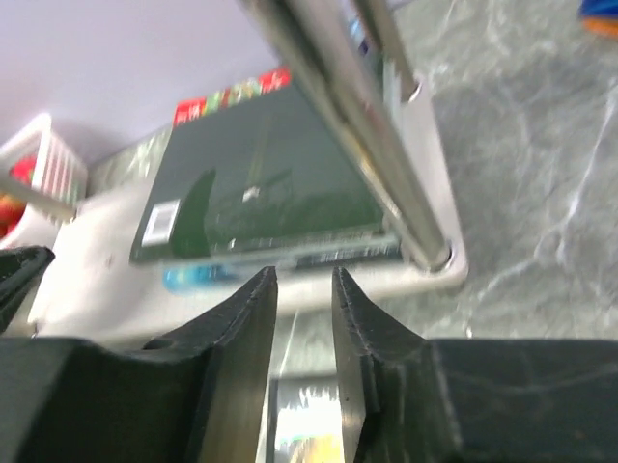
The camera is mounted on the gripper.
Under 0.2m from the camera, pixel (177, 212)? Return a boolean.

False

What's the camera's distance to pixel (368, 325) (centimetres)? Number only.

8.7

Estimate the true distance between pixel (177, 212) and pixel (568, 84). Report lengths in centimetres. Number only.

36.2

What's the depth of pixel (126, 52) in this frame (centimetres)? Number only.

55.2

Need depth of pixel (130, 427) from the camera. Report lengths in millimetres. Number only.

42

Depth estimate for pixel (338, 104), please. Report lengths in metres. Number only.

0.135

